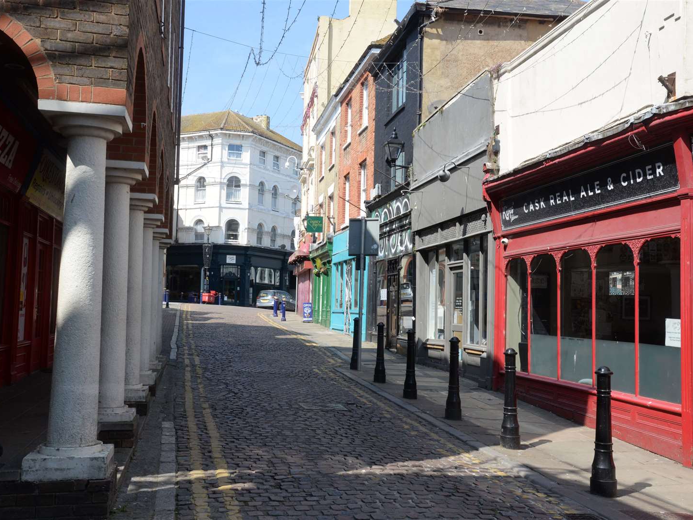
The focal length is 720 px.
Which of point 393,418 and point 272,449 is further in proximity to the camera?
point 393,418

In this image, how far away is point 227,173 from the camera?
59.9 meters

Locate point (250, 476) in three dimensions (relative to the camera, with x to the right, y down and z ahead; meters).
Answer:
(-0.90, 2.03, 6.74)

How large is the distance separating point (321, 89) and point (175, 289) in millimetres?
29298

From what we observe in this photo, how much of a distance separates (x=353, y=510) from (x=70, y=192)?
3.38 meters

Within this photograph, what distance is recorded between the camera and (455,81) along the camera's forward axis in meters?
18.9

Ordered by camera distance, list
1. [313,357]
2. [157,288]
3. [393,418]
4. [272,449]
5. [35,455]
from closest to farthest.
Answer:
1. [35,455]
2. [272,449]
3. [393,418]
4. [157,288]
5. [313,357]

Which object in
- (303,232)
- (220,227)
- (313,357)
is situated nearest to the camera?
(313,357)

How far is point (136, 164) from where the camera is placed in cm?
732

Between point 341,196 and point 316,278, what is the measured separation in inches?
344

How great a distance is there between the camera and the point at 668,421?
330 inches

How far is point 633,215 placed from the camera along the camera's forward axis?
929cm

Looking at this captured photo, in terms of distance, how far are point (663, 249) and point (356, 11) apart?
27.4 m

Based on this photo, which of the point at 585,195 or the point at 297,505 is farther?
the point at 585,195

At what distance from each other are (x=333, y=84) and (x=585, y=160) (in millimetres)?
26340

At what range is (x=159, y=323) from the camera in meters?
16.1

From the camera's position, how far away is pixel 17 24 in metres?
5.47

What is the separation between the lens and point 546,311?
11969mm

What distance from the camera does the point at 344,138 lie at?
29.0m

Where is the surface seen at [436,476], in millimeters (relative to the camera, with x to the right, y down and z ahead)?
(891, 2141, 7093)

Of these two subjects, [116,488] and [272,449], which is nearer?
[116,488]

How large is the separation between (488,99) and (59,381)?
34.5 feet

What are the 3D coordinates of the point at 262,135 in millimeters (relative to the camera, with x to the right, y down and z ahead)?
(-7162, -10553, 61070)
